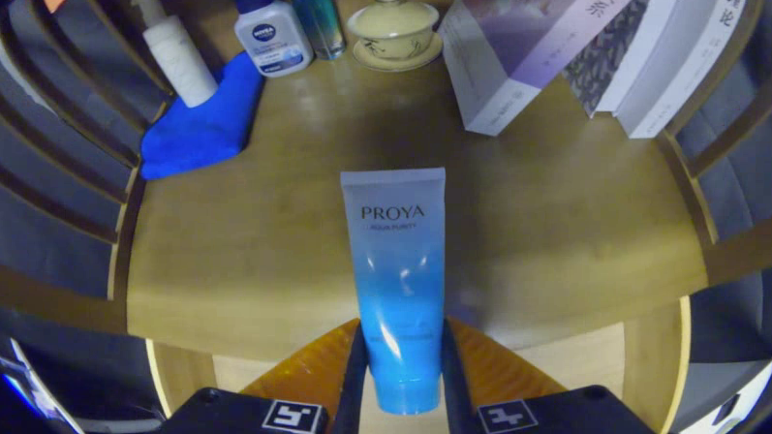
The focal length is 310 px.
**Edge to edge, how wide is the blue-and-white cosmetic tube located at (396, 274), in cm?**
3.3 cm

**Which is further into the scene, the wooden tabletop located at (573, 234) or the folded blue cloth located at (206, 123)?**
the folded blue cloth

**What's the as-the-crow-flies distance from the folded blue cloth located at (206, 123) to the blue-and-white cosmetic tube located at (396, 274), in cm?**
26.9 cm

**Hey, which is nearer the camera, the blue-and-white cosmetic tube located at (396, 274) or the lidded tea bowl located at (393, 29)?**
the blue-and-white cosmetic tube

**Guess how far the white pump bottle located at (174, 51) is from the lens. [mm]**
215 mm

